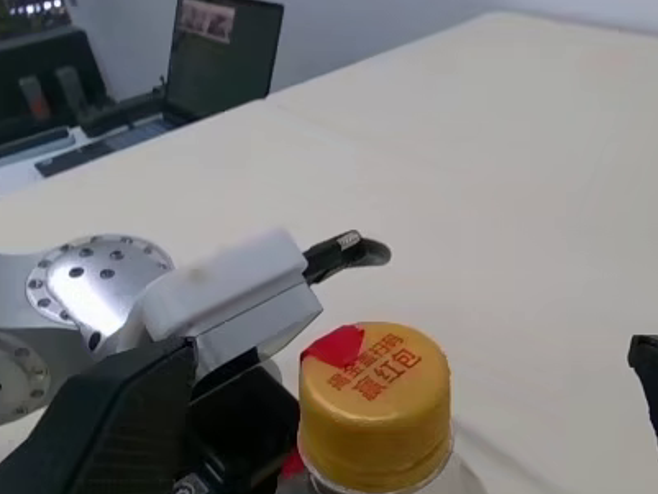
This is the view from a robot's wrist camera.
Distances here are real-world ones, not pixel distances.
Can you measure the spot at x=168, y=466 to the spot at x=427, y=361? 5.1 cm.
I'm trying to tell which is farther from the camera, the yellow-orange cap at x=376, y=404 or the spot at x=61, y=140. The spot at x=61, y=140.
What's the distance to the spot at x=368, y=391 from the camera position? 11.3 cm.
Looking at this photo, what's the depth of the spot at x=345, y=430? 11.0 cm.
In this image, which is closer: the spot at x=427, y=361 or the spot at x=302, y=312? The spot at x=427, y=361.
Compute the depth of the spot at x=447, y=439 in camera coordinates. 12.0 cm.
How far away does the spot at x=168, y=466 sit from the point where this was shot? 8.6 cm.
